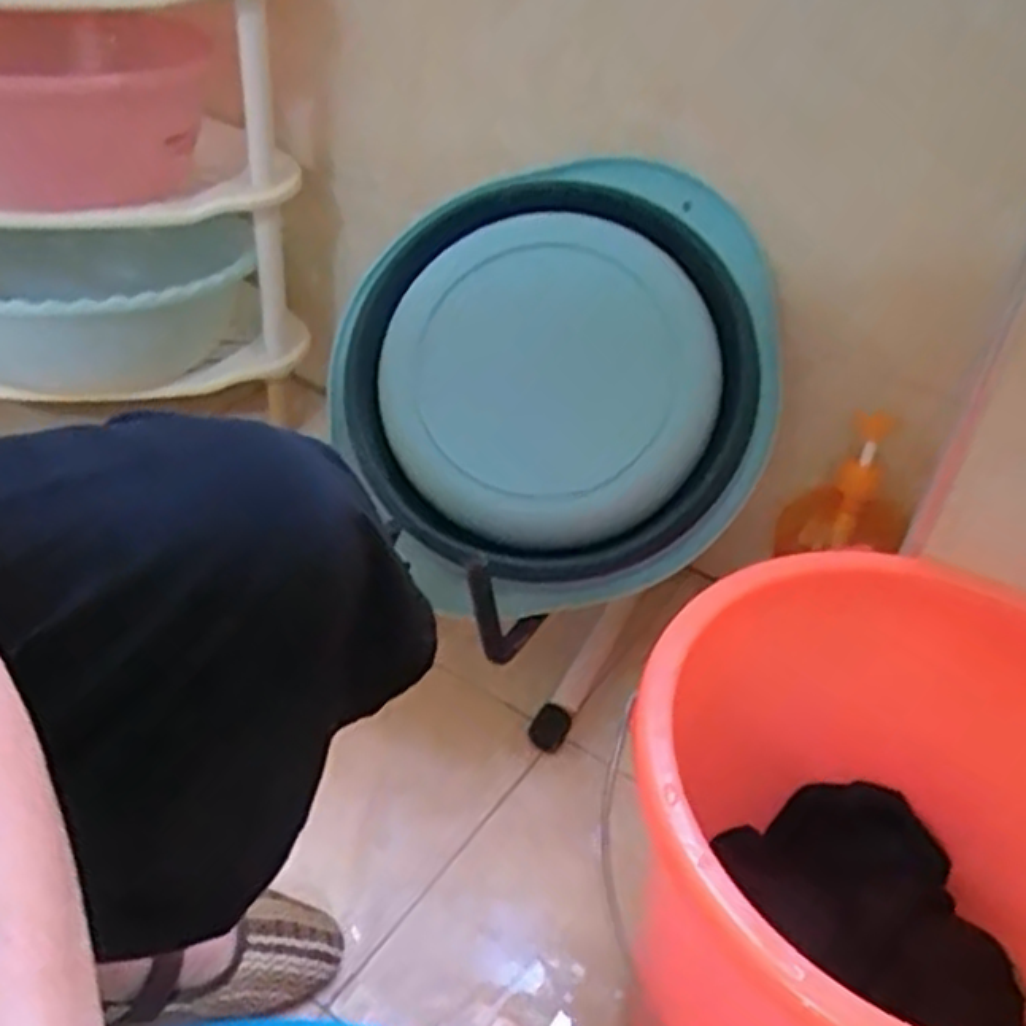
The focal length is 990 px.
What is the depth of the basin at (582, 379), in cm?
80.9
